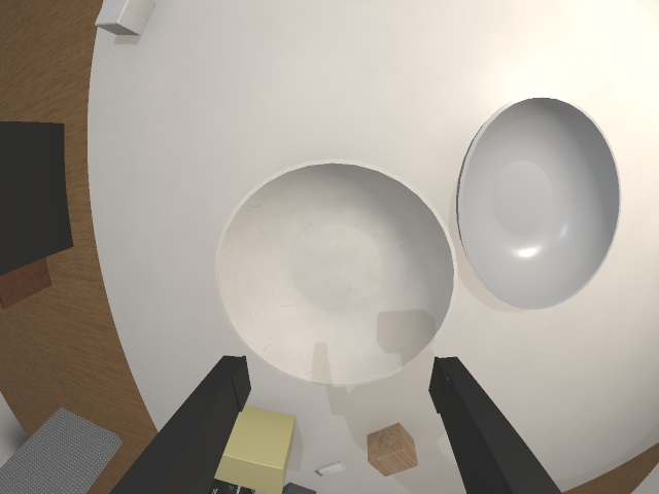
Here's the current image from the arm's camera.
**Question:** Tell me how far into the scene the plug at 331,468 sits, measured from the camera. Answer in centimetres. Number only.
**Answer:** 32.0

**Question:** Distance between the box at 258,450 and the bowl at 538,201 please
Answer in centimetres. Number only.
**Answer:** 36.1

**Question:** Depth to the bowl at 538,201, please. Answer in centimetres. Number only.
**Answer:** 22.1

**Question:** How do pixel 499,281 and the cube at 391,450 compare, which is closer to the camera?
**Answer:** pixel 499,281

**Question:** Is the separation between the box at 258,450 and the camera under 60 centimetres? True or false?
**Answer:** true

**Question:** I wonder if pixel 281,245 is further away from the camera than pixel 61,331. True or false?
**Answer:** false

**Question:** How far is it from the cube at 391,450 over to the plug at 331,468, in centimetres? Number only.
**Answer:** 11.4

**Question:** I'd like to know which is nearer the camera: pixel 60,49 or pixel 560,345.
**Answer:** pixel 560,345

